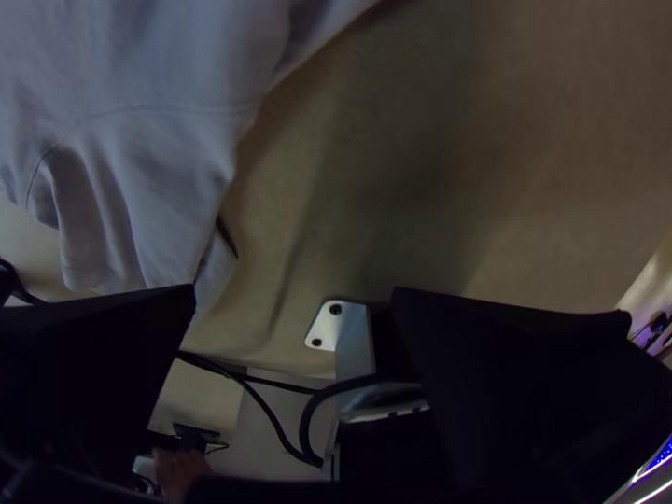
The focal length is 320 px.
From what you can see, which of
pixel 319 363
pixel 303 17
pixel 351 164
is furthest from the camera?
pixel 319 363

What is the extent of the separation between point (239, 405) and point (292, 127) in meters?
0.329

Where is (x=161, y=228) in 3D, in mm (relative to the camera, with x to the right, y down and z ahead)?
(-85, -10, 141)

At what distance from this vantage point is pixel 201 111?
0.352 ft

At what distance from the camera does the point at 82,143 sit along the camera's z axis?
4.44 inches

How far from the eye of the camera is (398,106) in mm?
118

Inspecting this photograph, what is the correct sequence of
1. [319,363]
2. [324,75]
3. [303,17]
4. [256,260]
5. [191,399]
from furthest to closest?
[191,399]
[319,363]
[256,260]
[324,75]
[303,17]

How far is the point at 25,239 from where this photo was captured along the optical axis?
153 mm

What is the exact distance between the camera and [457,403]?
0.076 m

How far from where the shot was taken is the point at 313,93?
113mm

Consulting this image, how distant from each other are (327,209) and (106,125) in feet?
0.367

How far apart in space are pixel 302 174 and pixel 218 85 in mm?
53

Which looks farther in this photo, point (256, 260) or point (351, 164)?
point (256, 260)

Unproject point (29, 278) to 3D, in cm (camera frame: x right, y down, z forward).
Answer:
(-25.9, 3.4, 18.1)

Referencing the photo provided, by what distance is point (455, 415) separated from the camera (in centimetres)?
7.7

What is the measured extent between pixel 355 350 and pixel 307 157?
0.114 meters

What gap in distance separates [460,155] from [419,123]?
2.6cm

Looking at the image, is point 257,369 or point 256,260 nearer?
point 256,260

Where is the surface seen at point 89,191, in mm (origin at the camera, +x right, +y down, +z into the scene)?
(-127, -28, 128)

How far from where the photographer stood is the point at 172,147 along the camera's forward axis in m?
0.118

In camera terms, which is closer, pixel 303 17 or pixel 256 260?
pixel 303 17

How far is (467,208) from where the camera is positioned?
0.504 ft

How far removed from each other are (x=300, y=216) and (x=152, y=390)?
10.2 cm
